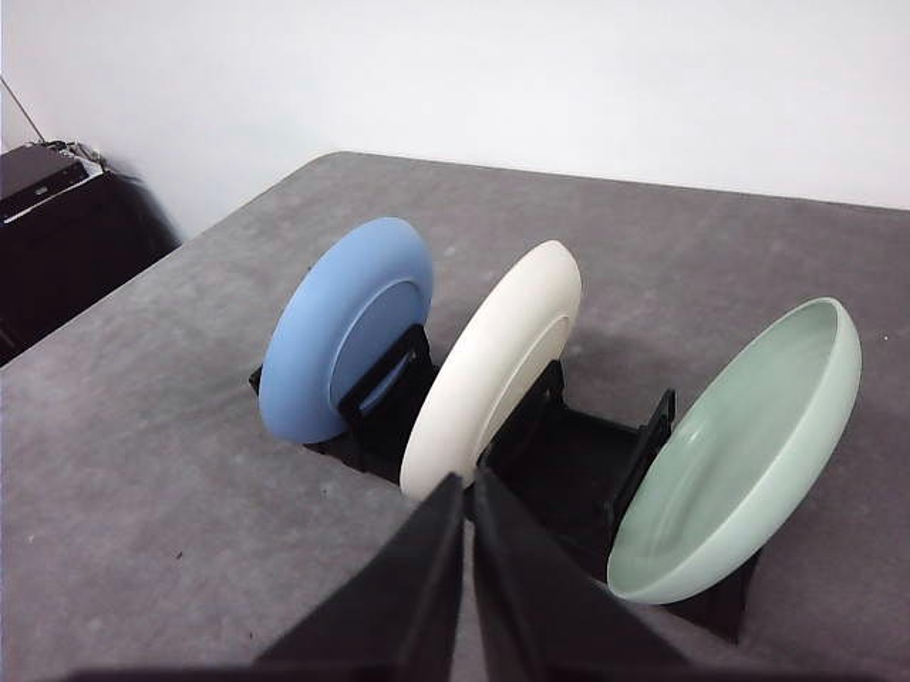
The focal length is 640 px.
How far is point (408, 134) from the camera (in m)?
1.003
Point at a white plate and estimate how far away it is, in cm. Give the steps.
Location: (496, 367)
Opposite edges: (403, 493), (573, 257)
Apparent span = sqrt((573 - 403)^2 + (493 - 257)^2) = 291 px
True span: about 17.8 cm
Depth = focal length * true span / apparent span = 640 * 17.8 / 291 = 39.1 cm
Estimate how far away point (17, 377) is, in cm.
79.7
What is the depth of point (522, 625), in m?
0.074
